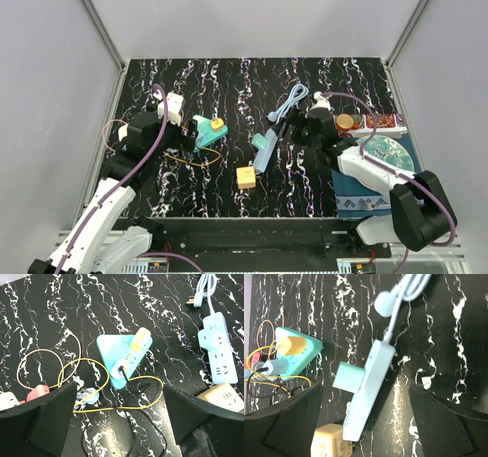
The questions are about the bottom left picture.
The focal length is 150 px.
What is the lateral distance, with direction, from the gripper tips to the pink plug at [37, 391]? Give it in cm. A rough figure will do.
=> left by 20 centimeters
